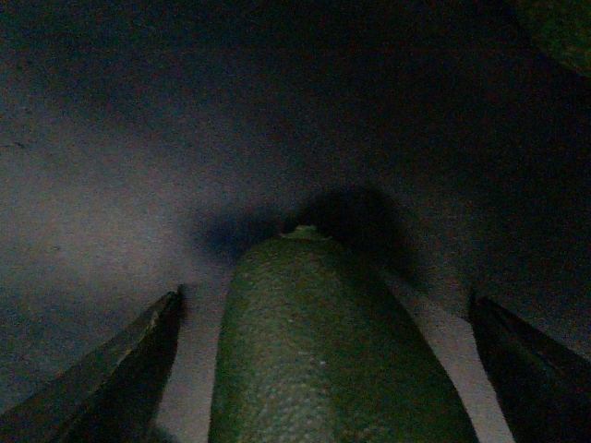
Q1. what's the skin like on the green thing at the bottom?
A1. bumpy, with small pale speckles

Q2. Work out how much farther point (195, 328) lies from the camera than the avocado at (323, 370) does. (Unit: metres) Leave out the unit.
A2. 0.045

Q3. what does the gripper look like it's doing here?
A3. It seems to be lining up to grasp a green fruit.

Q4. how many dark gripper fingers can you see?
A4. two

